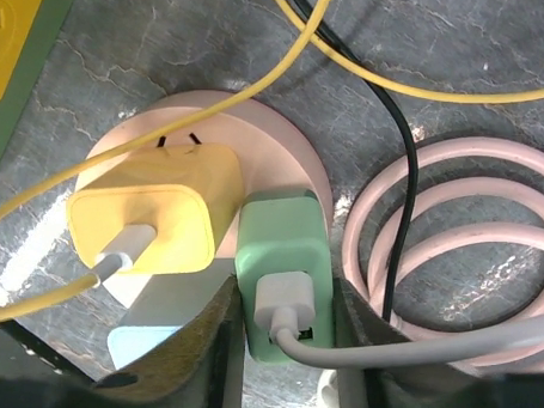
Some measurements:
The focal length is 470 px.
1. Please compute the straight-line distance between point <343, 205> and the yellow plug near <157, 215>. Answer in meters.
Approximately 0.092 meters
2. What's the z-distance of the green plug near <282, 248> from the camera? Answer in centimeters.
Approximately 12.1 centimeters
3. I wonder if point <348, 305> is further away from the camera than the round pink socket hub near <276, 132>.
No
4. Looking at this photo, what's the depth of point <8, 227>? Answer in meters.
Approximately 0.233 meters
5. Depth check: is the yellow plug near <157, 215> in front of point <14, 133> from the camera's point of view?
Yes
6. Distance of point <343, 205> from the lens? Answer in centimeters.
Approximately 19.8 centimeters
